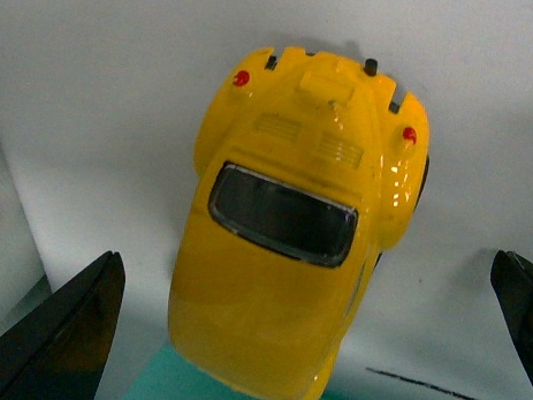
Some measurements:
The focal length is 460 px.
Is the toy seen at 296,231 small enough across to fit a 0.057m opening? (yes/no)
Yes.
Guess how far the toy seen at 296,231 is from the lens.
0.077m.
